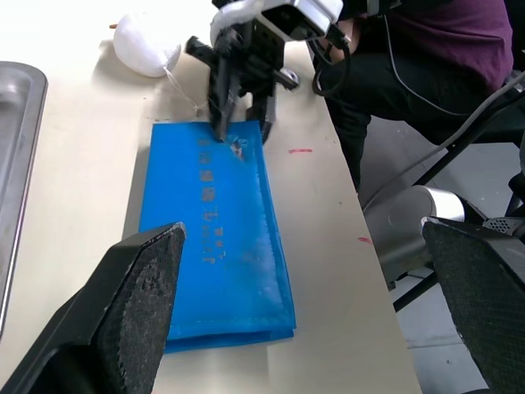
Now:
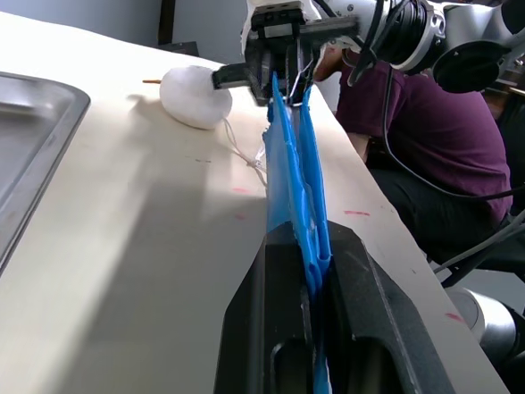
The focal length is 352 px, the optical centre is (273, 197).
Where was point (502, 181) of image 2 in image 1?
[499, 48]
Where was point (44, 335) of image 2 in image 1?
[56, 306]
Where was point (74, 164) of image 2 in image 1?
[49, 153]
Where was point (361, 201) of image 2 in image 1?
[307, 136]
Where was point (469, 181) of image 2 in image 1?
[464, 54]
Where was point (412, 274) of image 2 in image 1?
[338, 206]
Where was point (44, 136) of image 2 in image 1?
[16, 126]
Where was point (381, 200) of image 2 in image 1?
[326, 131]
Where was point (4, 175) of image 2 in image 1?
out of view
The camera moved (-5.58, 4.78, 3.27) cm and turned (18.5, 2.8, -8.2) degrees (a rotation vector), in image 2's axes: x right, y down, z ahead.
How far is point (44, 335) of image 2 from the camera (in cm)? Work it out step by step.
Same point in image 1: (56, 306)
Lens distortion: small
Corrected for the turn = (56, 306) rotated by (-18.5, -2.8, 8.2) degrees = (-32, 413)
Disparity in y = 413 - 335 = 78 px
Pixels from centre = 413 - 197 = 216 px
Depth = (focal length * move down - pixels from centre * move ahead) / disparity = (352 * 4.78 - 216 * 3.27) / 78 = (1682.56 - 706.32) / 78 = 976.24 / 78 = 12.5 cm
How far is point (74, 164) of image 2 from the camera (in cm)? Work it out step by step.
Same point in image 1: (49, 153)
Lens distortion: small
Corrected for the turn = (49, 153) rotated by (-18.5, -2.8, 8.2) degrees = (25, 234)
Disparity in y = 234 - 164 = 70 px
Pixels from centre = 234 - 197 = 37 px
Depth = (focal length * move down - pixels from centre * move ahead) / disparity = (352 * 4.78 - 37 * 3.27) / 70 = (1682.56 - 120.99) / 70 = 1561.57 / 70 = 22.3 cm
